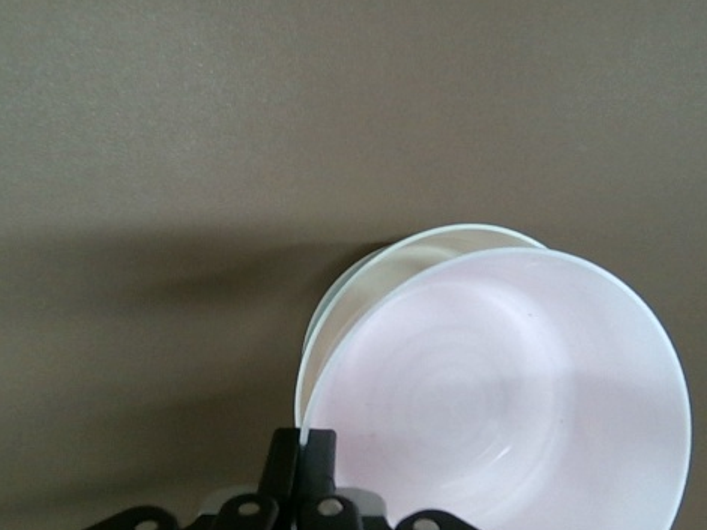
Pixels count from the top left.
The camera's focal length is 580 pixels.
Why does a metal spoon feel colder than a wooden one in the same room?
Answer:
Metal conducts heat away from your hand faster than wood does.
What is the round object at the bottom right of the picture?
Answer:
A pale pinkish-white bowl
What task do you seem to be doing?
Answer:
Stacking or unstacking bowls
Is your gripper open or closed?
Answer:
Your gripper is closed, with its fingers together at the rim.
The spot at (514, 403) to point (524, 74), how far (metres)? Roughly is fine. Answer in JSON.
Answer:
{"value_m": 0.13}
